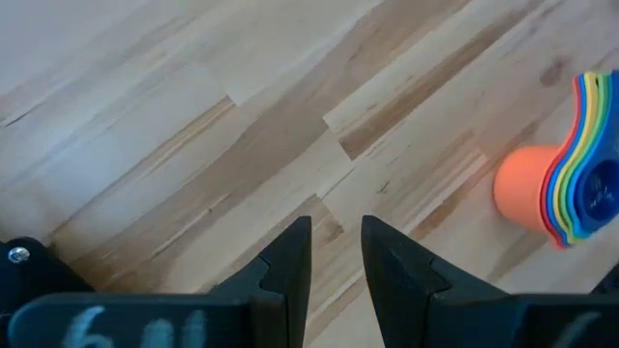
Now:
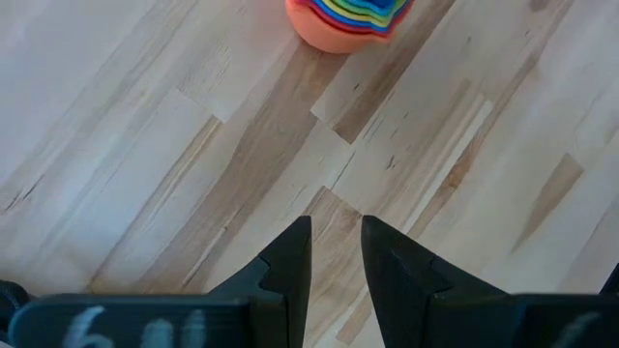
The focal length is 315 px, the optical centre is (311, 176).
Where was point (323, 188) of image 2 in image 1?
[314, 195]
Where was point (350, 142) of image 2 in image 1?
[352, 158]
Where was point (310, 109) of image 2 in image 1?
[323, 116]
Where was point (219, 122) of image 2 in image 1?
[232, 104]
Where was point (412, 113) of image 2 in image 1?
[415, 146]
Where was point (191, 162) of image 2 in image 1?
[194, 136]
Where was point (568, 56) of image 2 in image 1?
[561, 133]
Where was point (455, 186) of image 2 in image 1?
[435, 225]
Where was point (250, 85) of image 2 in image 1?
[272, 77]
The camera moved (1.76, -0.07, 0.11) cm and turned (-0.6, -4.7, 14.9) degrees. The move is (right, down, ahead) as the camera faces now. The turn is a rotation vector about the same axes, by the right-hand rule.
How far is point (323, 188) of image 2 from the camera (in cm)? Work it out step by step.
Same point in image 1: (314, 195)
Lens distortion: small
Corrected for the turn = (314, 195) rotated by (0.6, 4.7, -14.9) degrees = (344, 187)
Disparity in x = 344 − 323 = 21 px
Pixels from centre = 344 − 311 = 33 px
Depth = (focal length × move right − pixels from centre × move ahead) / disparity = (315 × 1.76 − 33 × 0.11) / 21 = (554.4 − 3.63) / 21 = 550.77 / 21 = 26.2 cm
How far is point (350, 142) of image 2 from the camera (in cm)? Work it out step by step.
Same point in image 1: (352, 158)
Lens distortion: small
Corrected for the turn = (352, 158) rotated by (0.6, 4.7, -14.9) degrees = (372, 141)
Disparity in x = 372 − 350 = 22 px
Pixels from centre = 372 − 311 = 61 px
Depth = (focal length × move right − pixels from centre × move ahead) / disparity = (315 × 1.76 − 61 × 0.11) / 22 = (554.4 − 6.71) / 22 = 547.69 / 22 = 24.9 cm
